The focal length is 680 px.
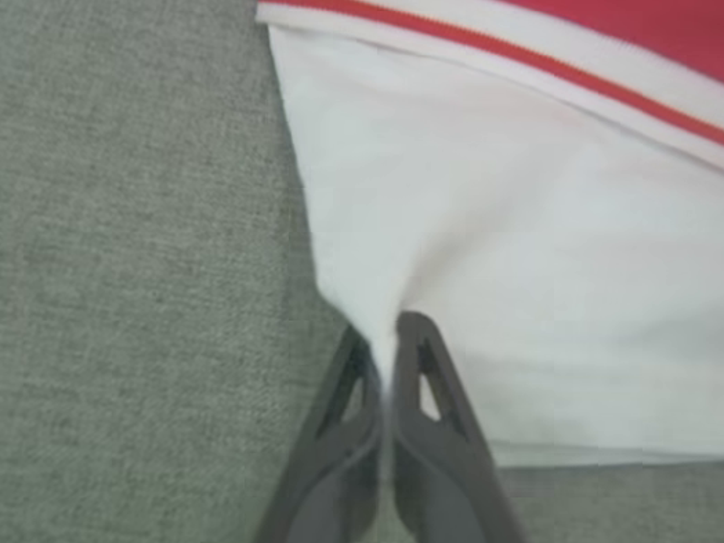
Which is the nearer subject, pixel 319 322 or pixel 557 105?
pixel 319 322

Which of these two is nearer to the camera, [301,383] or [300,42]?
[301,383]

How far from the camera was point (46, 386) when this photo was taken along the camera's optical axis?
0.376 feet

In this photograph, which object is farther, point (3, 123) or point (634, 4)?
point (634, 4)

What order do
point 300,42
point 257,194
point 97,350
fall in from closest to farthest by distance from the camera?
point 97,350
point 257,194
point 300,42

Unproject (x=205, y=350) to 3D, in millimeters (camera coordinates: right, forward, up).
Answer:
(-29, 123, -15)

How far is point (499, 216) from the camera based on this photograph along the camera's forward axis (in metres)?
0.143

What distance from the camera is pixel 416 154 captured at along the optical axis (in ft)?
0.478

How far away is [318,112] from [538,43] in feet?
0.187

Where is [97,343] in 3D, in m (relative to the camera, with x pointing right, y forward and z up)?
(-0.048, 0.120, -0.013)

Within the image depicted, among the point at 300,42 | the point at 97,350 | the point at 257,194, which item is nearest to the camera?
the point at 97,350

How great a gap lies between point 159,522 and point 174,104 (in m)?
0.088

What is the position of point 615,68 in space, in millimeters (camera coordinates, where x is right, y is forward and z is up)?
(61, 161, 49)

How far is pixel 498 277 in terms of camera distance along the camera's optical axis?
13.7 cm

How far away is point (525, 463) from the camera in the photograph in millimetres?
124

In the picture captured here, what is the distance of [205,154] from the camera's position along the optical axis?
5.64 inches

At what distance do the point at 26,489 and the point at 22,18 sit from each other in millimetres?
106

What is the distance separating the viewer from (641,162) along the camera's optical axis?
0.512 feet

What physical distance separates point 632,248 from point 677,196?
0.020 meters

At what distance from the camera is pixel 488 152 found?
0.488 feet

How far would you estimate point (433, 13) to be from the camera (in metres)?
0.164

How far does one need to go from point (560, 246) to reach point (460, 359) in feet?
0.116
